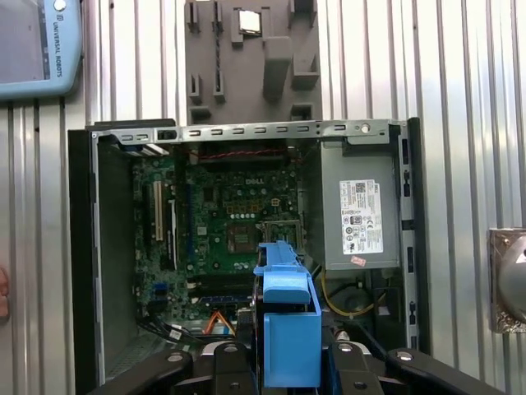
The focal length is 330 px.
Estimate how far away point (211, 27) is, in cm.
49.9
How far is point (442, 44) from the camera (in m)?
0.515
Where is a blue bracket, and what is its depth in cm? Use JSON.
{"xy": [291, 333], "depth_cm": 12.1}
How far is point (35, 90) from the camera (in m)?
0.470
